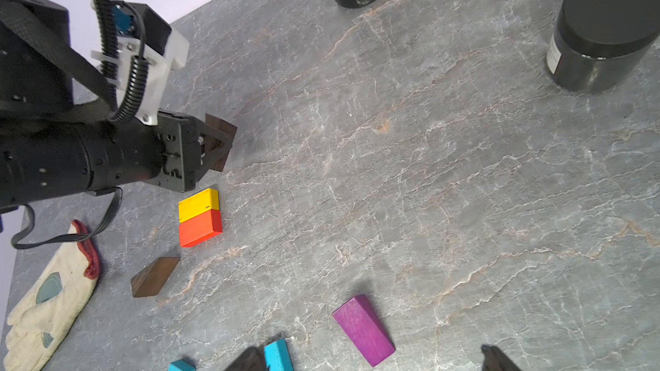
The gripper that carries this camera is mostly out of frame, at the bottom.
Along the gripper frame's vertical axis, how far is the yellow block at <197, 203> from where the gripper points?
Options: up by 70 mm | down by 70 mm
down by 70 mm
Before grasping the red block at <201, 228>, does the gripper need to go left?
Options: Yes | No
Yes
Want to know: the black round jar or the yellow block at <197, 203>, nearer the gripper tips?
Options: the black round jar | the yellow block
the black round jar
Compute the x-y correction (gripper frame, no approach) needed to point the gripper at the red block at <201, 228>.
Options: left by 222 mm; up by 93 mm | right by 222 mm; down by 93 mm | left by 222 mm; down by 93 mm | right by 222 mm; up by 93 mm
left by 222 mm; down by 93 mm
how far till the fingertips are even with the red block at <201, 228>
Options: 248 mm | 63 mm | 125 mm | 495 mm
248 mm
